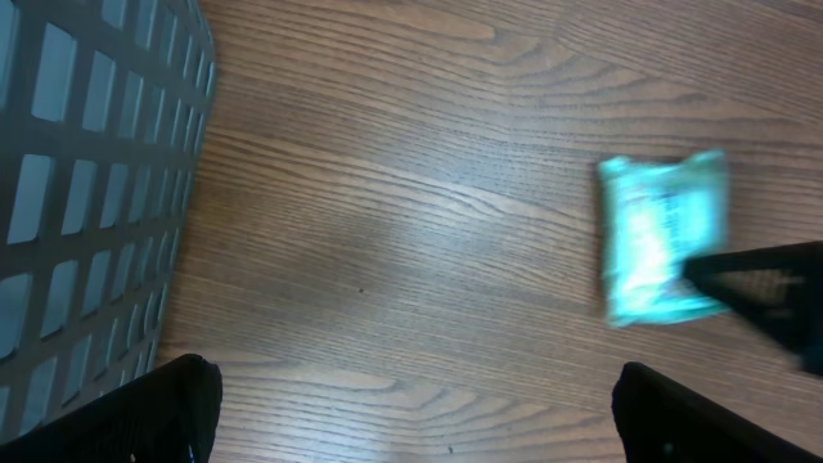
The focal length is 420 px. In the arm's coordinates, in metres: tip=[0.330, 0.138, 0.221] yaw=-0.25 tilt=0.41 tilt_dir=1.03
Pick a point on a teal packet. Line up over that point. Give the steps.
Teal packet: pixel (664, 198)
Where the gripper would land: (377, 256)
Error right in the image ≈ 0.228 m
Error up in the image ≈ 0.047 m
Image right, in the arm's axes = (cos(yaw), sin(yaw)) = (cos(-0.25), sin(-0.25)) = (0.969, -0.247)
Image up, in the arm's axes = (-sin(yaw), cos(yaw)) = (0.247, 0.969)
Move = error right × image right + error up × image up = 0.228 × (0.969, -0.247) + 0.047 × (0.247, 0.969) = (0.233, -0.011) m
New position = tip + move = (0.330, 0.138) + (0.233, -0.011) = (0.563, 0.127) m
Distance to move = √(0.233² + (-0.011)²) = 0.233 m
Lined up before moving (within 0.02 m)? 0.233 ≥ 0.02, so no
